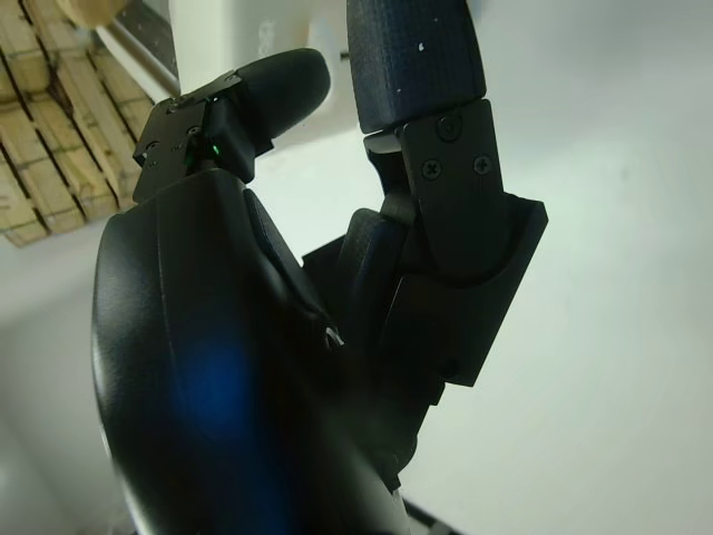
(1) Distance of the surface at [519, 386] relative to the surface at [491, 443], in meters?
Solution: They're about 0.122 m apart.
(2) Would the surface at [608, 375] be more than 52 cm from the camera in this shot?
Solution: no
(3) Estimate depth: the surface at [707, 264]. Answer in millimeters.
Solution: About 182 mm from the camera.
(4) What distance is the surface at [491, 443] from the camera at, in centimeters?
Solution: Estimated at 39.9 cm.
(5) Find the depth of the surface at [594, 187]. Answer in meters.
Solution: 0.208 m.
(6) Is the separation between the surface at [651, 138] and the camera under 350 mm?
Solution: yes
